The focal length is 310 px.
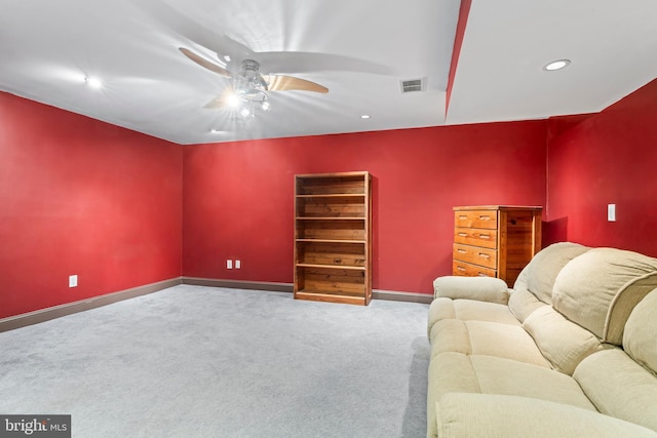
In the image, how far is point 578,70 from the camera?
2062 millimetres

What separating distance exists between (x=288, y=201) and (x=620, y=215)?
137 inches

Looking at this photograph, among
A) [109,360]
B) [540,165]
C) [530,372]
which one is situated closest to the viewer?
[530,372]

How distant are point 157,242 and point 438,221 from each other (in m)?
3.93

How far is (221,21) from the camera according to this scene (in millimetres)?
1807

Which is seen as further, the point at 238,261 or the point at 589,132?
the point at 238,261

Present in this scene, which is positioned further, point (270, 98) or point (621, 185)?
point (270, 98)

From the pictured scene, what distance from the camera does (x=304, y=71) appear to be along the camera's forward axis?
2.41 metres

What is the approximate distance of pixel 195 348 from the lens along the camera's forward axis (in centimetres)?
252

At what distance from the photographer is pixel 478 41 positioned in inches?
66.8

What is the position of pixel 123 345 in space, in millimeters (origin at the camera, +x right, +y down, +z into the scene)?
(-1695, 1045, 2561)

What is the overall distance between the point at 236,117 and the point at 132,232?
6.96 ft

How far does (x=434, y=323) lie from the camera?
194cm

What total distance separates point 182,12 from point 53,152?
260cm

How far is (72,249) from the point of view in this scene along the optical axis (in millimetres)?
3436

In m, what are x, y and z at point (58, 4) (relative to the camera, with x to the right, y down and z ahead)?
(-1.48, -1.18, 1.70)

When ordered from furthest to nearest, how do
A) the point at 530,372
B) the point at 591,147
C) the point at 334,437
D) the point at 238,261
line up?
the point at 238,261, the point at 591,147, the point at 334,437, the point at 530,372

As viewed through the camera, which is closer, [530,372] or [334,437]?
[530,372]

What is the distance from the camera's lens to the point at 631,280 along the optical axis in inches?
47.0

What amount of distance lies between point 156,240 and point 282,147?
2.28 meters

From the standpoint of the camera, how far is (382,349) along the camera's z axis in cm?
253

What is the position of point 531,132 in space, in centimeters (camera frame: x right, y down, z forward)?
(231, -98, 353)

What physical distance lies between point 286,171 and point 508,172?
111 inches
